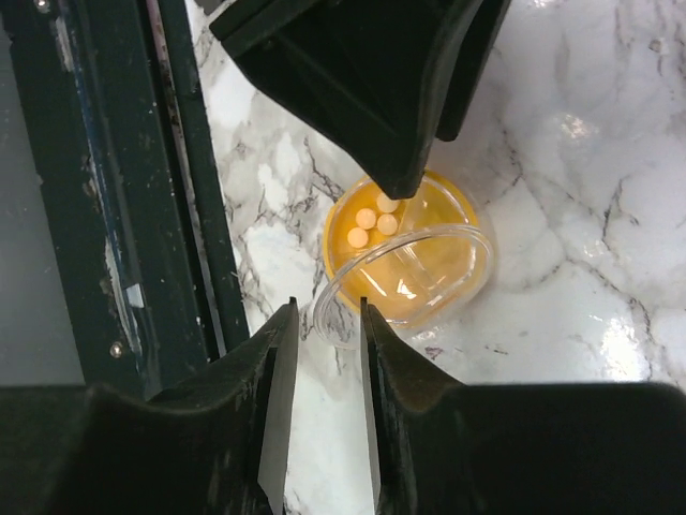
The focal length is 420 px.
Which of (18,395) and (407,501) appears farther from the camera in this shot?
(407,501)

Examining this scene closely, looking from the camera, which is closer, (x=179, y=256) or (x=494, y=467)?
(x=494, y=467)

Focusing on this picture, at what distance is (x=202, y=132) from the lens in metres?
0.251

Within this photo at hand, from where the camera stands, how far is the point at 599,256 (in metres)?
0.174

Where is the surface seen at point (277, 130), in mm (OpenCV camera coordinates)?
(-37, -70, 227)

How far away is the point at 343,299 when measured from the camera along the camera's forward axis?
0.676 feet

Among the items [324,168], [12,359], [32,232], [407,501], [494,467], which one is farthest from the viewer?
[12,359]

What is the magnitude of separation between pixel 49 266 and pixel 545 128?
342 mm

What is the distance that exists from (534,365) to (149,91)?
26.8 cm

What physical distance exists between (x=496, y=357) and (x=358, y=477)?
106 mm

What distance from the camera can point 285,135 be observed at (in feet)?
0.738

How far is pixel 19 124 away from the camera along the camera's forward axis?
307 millimetres

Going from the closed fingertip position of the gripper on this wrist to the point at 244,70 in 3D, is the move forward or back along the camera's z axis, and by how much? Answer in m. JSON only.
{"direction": "back", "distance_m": 0.030}

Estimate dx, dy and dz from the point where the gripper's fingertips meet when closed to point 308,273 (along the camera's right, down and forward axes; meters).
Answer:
(-0.015, -0.012, 0.081)

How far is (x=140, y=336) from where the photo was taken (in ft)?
0.942

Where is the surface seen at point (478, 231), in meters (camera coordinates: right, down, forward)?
(0.058, -0.013, 0.185)

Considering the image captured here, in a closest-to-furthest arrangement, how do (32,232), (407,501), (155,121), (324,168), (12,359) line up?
(407,501), (324,168), (155,121), (32,232), (12,359)

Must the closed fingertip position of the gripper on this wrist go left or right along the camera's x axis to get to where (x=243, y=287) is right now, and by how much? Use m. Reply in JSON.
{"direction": "left", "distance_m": 0.054}

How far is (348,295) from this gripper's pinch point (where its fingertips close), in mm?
56

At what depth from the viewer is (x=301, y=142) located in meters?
0.222

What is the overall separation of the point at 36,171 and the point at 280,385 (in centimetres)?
30.8

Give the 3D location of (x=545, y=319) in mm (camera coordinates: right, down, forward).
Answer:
(88, 26, 185)

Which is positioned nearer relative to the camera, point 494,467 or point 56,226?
point 494,467

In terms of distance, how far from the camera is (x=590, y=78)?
168mm

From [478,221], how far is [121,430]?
6.94 inches

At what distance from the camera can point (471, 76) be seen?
0.482 ft

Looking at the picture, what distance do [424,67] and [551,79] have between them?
9.7 centimetres
